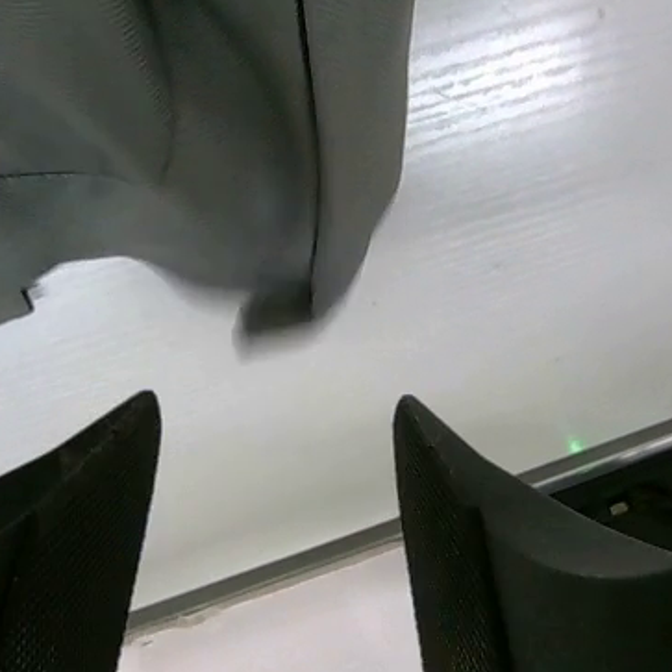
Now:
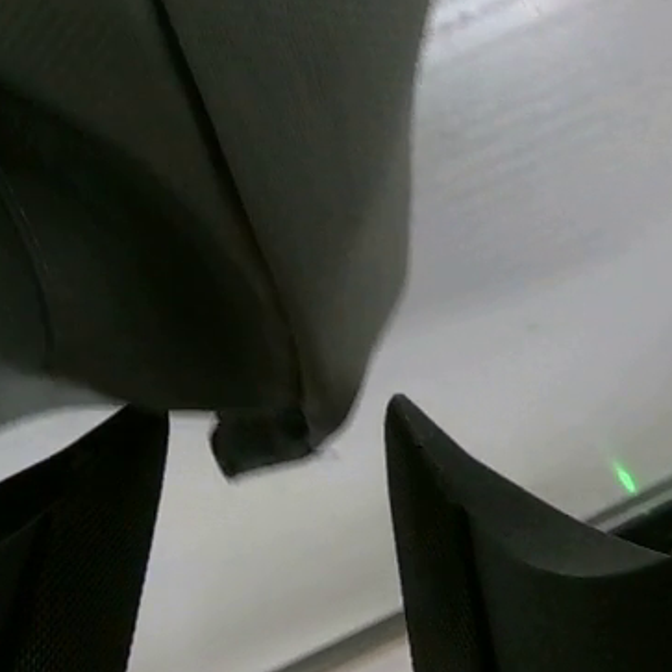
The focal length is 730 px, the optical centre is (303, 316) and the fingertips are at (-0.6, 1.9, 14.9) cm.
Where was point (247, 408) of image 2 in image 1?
[272, 277]
